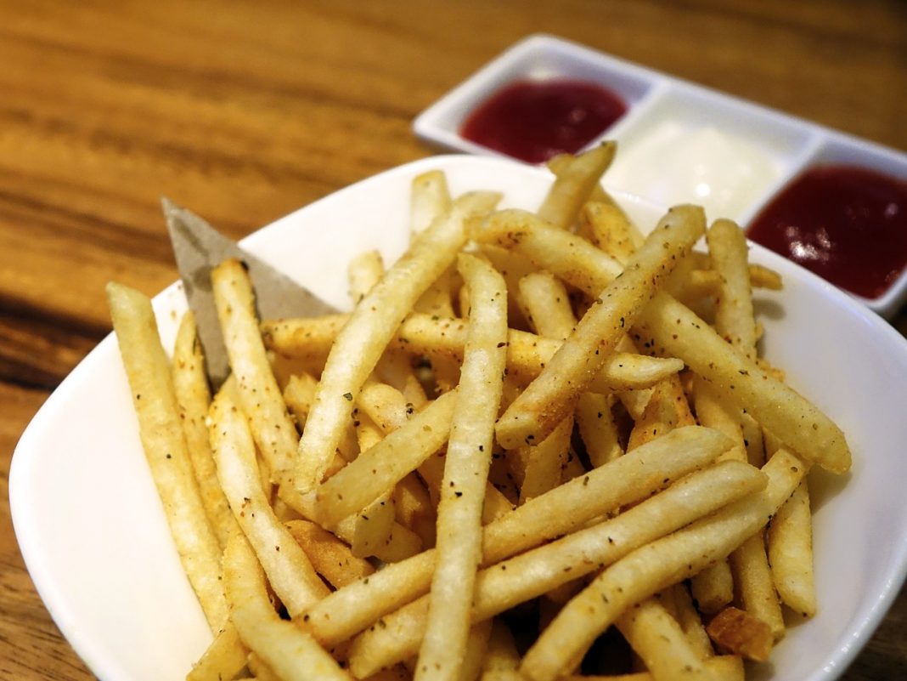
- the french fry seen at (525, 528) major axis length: 7.9cm
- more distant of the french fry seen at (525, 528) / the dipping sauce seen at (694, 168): The dipping sauce
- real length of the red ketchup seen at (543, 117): 4.8cm
